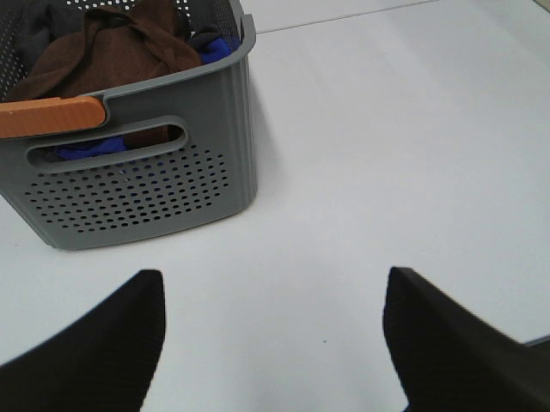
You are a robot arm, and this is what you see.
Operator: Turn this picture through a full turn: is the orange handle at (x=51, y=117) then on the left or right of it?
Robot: left
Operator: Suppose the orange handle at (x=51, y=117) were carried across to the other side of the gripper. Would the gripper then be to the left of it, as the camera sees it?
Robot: yes
